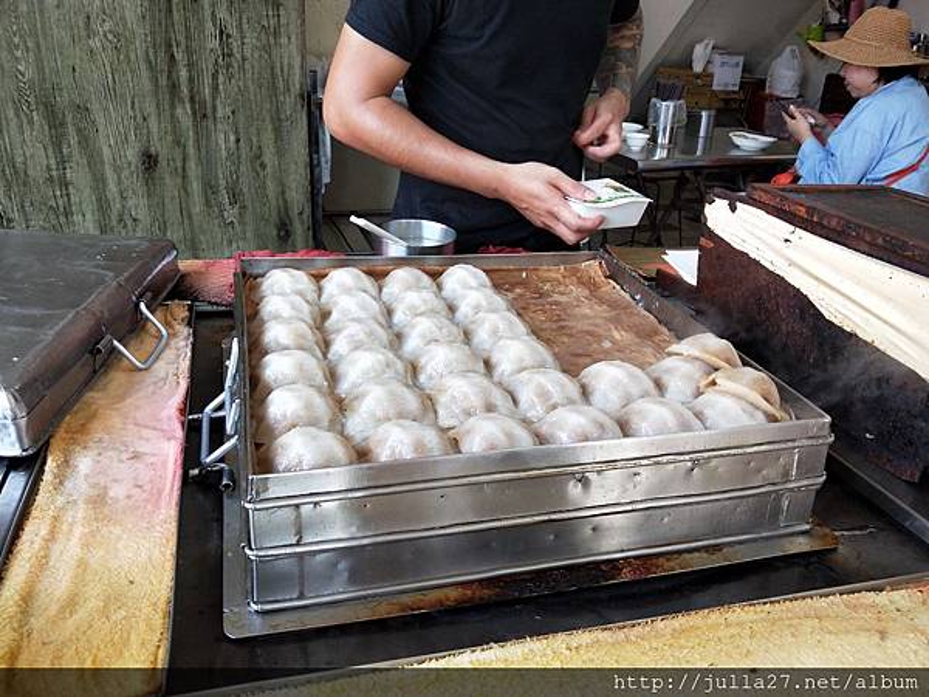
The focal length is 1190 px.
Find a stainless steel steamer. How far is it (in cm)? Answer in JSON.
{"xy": [496, 494], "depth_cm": 108.7}
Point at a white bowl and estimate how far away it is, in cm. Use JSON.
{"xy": [612, 205], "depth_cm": 161.9}
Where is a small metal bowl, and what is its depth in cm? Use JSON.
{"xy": [415, 239], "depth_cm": 180.6}
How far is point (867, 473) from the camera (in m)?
1.310
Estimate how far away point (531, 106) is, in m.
1.985
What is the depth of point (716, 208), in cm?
160.1
